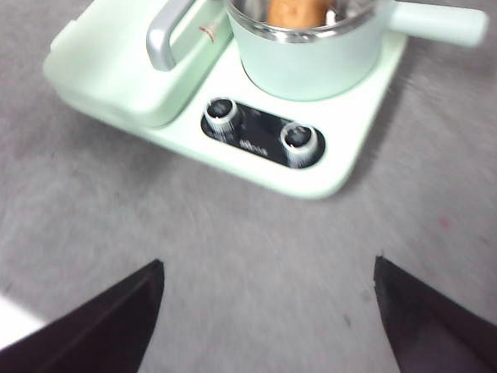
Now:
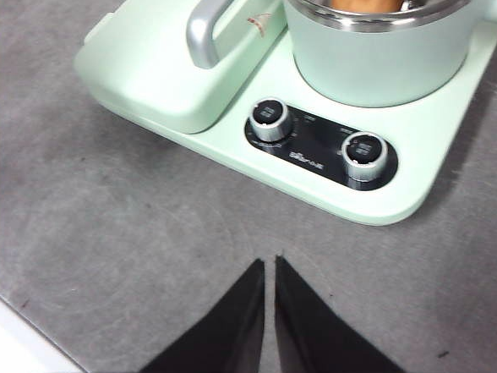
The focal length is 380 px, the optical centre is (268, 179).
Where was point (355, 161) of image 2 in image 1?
[292, 147]
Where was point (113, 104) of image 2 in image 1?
[80, 104]
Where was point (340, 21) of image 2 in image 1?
[274, 34]
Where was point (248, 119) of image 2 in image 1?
[204, 114]
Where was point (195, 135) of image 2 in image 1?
[157, 130]
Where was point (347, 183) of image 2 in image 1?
[288, 165]
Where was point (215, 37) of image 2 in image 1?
[171, 44]
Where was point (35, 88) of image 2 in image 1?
[0, 90]
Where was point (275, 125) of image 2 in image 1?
[226, 119]
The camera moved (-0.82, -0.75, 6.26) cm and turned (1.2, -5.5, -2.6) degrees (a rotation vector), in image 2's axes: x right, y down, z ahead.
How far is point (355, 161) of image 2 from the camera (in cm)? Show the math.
Match in image 1: (292, 147)
Lens distortion: small
Corrected for the turn = (292, 147) rotated by (-1.2, 5.5, 2.6) degrees = (330, 157)
Disparity in x = 330 - 355 = -25 px
Pixels from centre = 330 - 268 = 62 px
Depth = (focal length × move right - pixels from centre × move ahead) / disparity = (380 × (-0.82) - 62 × 6.26) / (-25) = (-311.6 - 388.12) / (-25) = -699.72 / (-25) = 28.0 cm
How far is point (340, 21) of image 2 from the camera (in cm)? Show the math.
Match in image 1: (274, 34)
Lens distortion: small
Corrected for the turn = (274, 34) rotated by (-1.2, 5.5, 2.6) degrees = (317, 43)
Disparity in x = 317 - 340 = -23 px
Pixels from centre = 317 - 268 = 49 px
Depth = (focal length × move right - pixels from centre × move ahead) / disparity = (380 × (-0.82) - 49 × 6.26) / (-23) = (-311.6 - 306.74) / (-23) = -618.34 / (-23) = 26.9 cm
